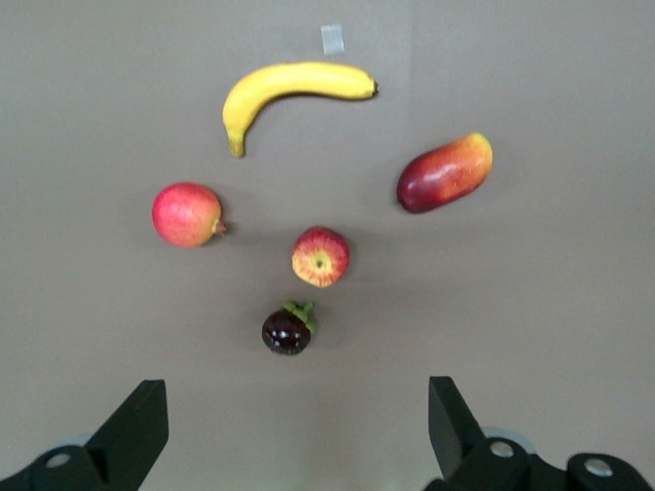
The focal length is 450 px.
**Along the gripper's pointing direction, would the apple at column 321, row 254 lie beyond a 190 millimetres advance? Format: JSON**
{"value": true}

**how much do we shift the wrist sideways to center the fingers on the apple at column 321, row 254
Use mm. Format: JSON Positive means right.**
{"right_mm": 1}

